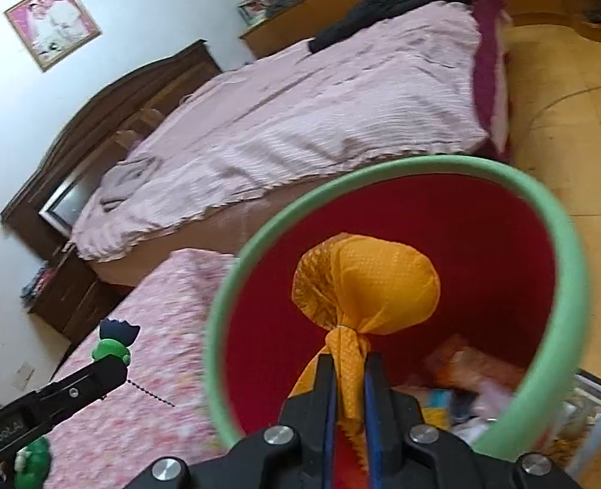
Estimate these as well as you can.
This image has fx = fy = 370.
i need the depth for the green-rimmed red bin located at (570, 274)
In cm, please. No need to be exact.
12
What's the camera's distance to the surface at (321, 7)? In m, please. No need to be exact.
2.63
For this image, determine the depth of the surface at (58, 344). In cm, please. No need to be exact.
189
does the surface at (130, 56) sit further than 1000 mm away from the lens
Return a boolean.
True
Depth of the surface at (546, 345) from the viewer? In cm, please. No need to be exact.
11
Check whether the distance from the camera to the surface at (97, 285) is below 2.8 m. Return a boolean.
True
